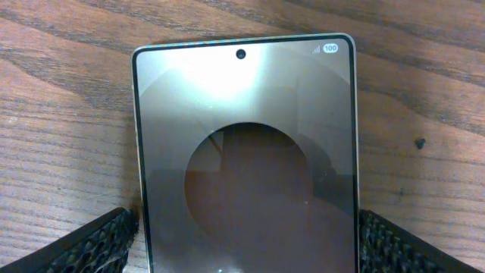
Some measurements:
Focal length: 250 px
Question: how should the end effector move to reach the phone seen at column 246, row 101, relative to itself
Answer: 0.2 cm to the right, 4.6 cm up and 1.1 cm forward, gripper frame.

